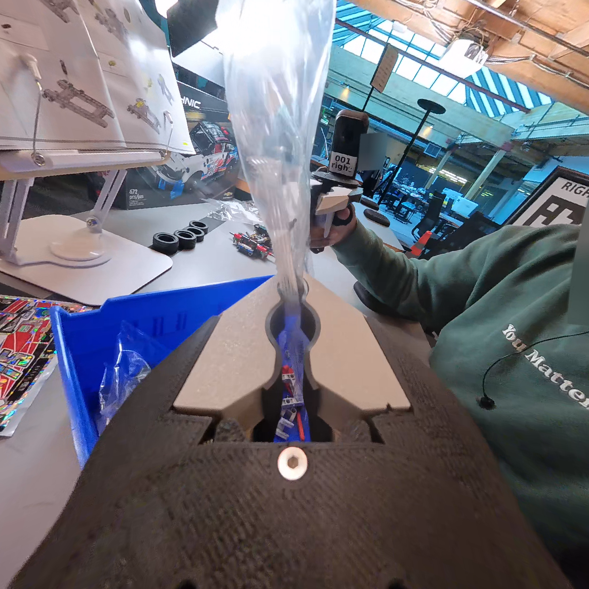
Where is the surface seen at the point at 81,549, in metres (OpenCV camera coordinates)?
(-0.034, 0.041, 0.040)

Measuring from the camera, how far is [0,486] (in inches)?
6.78

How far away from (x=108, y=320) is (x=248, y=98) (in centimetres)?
21.0

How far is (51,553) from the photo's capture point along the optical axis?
1.65 inches

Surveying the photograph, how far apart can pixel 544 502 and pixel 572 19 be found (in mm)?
5998

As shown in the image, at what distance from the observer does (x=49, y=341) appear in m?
0.26

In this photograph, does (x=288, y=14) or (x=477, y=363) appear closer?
(x=288, y=14)

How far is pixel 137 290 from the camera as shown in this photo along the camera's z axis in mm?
364

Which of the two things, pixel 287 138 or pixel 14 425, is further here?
pixel 14 425

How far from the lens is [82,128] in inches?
10.43

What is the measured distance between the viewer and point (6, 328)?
25.6 centimetres

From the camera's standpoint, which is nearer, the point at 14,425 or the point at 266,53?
the point at 266,53

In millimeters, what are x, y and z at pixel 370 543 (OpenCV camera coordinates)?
(12, 41, 41)

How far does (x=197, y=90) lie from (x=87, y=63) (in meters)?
0.35

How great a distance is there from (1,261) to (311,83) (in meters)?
0.45

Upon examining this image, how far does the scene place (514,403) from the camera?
32.1 cm

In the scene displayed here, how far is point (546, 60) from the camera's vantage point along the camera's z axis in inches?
147.53

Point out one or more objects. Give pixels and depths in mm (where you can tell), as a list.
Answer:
- instruction booklet [79,79]: 259 mm
- clear plastic bag [277,127]
- part-built lego chassis [253,242]: 567 mm
- desk [204,264]: 482 mm
